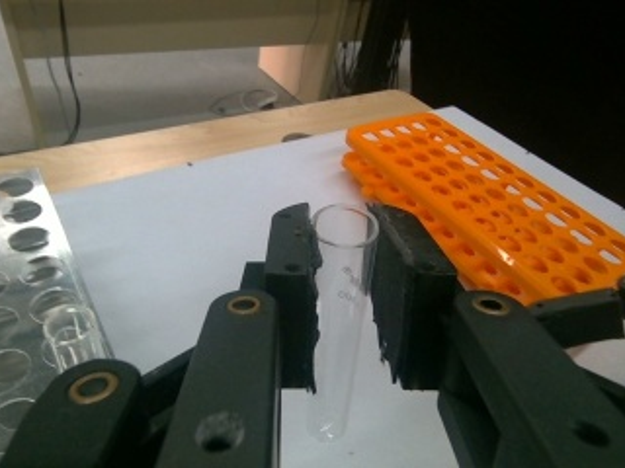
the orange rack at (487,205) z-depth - 13.7in
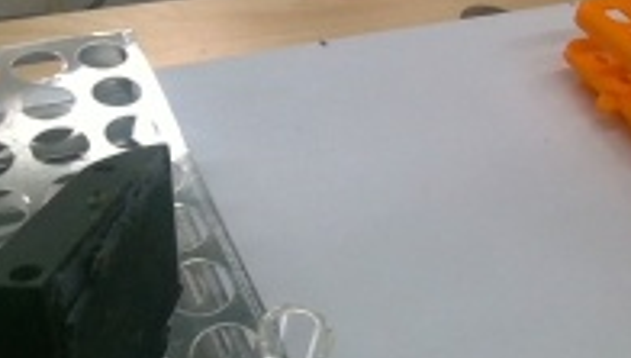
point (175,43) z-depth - 17.5in
